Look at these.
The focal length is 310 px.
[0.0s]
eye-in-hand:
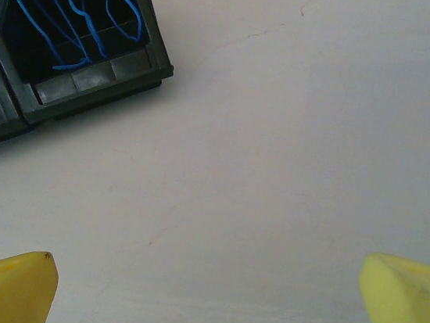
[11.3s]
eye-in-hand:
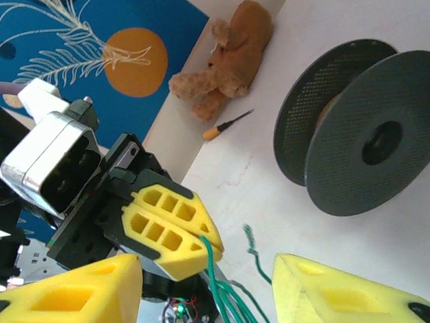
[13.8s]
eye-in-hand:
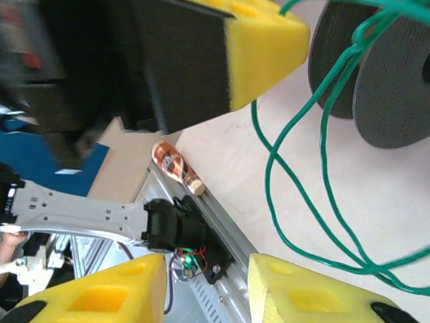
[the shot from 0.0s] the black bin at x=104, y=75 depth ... 23 centimetres
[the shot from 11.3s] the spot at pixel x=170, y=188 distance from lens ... 20 centimetres
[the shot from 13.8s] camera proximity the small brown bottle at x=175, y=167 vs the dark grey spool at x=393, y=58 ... the dark grey spool
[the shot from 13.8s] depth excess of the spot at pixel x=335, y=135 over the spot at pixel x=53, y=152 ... 34 centimetres
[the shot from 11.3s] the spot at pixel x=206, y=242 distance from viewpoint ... 18 centimetres
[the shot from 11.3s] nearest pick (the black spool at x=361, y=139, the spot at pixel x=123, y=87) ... the black spool at x=361, y=139
